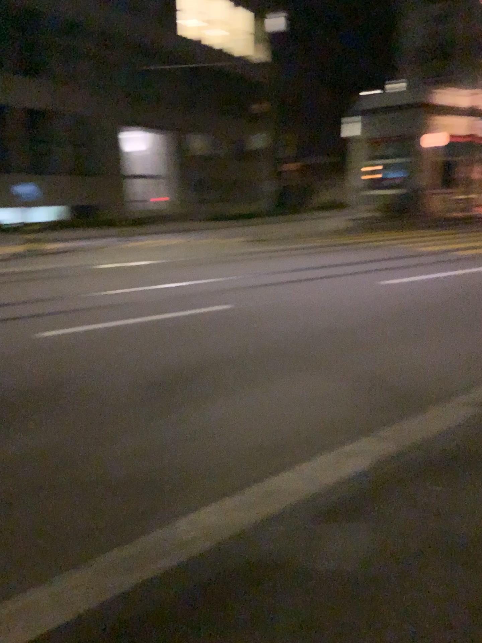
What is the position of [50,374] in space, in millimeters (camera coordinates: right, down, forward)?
(-1737, 547, 4941)

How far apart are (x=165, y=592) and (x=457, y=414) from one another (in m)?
2.42

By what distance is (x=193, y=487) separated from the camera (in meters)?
3.18

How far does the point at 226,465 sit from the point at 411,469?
1.13 meters

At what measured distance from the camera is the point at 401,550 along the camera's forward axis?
2.40 metres

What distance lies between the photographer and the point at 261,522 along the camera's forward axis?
268 cm

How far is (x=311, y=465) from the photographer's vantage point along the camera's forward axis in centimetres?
326

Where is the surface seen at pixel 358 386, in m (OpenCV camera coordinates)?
(1.02, 0.62, 4.62)

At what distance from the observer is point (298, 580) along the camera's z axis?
2.25 metres

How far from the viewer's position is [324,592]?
7.14 feet

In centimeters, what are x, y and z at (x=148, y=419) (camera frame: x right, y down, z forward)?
(-71, 81, 416)

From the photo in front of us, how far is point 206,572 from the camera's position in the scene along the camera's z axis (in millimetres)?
2314

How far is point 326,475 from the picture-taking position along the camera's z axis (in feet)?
10.2

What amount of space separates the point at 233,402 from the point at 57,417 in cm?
139

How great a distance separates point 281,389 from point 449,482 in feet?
6.29

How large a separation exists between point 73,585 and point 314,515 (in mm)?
1169

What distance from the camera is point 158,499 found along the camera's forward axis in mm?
3049
